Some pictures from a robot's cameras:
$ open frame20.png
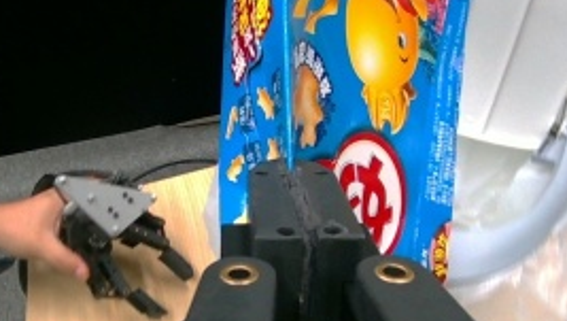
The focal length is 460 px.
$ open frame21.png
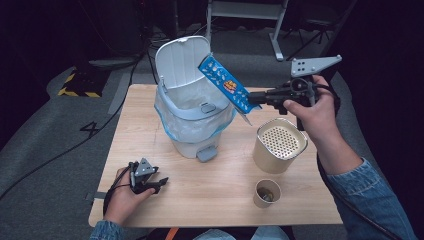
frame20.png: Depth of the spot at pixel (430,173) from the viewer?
0.17m
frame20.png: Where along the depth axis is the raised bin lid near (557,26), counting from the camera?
0.27m
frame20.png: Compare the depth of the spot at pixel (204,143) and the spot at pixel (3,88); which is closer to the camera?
The spot at pixel (3,88)
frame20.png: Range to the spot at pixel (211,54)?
1.56m
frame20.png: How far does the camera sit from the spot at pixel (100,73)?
1.45m
